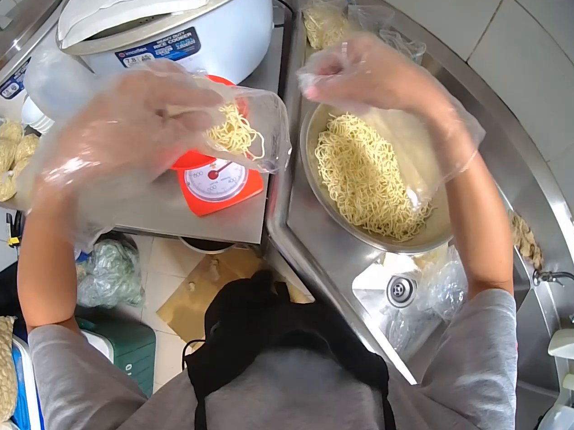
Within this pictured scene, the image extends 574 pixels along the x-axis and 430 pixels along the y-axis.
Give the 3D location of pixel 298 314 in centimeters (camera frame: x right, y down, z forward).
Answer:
(2.2, 15.7, 42.5)

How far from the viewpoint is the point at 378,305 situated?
0.880m

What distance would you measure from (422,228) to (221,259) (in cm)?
102.9

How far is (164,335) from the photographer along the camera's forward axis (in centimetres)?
123.0

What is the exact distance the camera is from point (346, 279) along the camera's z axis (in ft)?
1.757

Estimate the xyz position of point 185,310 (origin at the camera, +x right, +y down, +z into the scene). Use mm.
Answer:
(-506, 493, 1292)

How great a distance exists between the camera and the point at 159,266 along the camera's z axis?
1316 mm

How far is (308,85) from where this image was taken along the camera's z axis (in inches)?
9.60

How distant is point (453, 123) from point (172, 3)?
1.202 ft

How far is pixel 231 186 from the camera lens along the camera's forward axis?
1.592ft

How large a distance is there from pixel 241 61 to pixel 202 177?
0.851 feet

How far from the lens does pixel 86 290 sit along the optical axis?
3.188 feet

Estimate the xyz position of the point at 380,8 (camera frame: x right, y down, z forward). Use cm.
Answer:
(25.6, -49.7, 51.5)

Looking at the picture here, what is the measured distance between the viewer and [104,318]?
3.518 feet

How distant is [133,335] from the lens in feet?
3.578

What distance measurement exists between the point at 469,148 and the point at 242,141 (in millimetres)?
263
